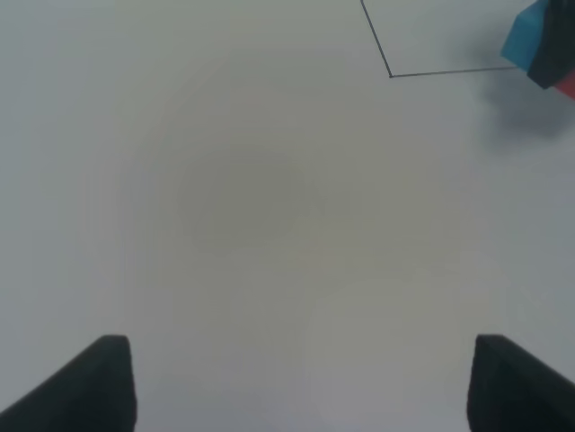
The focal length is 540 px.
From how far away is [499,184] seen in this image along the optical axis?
454 millimetres

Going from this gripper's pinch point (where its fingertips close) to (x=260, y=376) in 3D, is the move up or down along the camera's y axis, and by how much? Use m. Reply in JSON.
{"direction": "down", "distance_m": 0.068}

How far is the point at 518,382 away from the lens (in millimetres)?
100

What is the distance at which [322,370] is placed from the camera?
0.347 metres

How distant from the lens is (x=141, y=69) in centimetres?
52.0

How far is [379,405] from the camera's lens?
1.098 ft

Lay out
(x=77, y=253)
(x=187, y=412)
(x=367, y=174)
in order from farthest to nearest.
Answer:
1. (x=367, y=174)
2. (x=77, y=253)
3. (x=187, y=412)

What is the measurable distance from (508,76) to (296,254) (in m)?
0.307

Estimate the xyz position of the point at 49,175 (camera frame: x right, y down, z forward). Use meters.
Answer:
(-0.190, -0.034, 0.431)

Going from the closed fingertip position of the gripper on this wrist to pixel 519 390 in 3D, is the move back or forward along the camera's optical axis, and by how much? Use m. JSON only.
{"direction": "back", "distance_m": 0.024}

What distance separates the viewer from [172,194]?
0.428 m

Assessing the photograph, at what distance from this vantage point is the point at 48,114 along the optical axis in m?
0.474

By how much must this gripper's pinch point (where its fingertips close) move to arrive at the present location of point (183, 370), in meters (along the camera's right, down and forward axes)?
(-0.071, 0.064, 0.218)

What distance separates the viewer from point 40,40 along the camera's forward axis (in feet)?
1.764

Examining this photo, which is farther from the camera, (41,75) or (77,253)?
(41,75)

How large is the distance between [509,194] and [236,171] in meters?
0.224

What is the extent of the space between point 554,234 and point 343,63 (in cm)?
25.6

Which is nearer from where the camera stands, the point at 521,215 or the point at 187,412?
the point at 187,412

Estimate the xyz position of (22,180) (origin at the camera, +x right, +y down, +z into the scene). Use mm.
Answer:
(-209, -30, 427)

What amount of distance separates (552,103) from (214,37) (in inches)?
13.29

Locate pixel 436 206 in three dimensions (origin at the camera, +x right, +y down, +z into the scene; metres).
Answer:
(0.115, -0.010, 0.436)

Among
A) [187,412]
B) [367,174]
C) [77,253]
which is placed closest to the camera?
[187,412]

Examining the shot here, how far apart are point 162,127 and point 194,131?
0.028 metres

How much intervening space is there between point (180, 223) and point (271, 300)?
0.095 metres

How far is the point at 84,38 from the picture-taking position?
0.545m

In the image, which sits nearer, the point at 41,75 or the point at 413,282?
the point at 413,282

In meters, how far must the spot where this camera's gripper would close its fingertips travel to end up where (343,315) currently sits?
0.252
